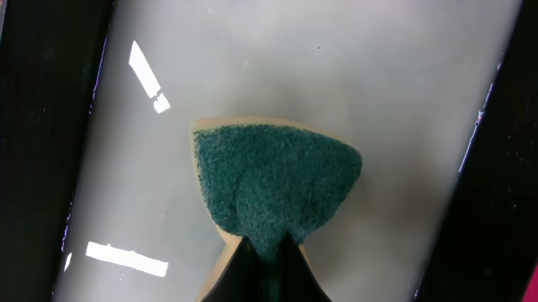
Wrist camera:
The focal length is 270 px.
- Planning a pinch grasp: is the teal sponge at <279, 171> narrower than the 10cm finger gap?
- Yes
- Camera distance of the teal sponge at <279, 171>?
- Roughly 3.7in.
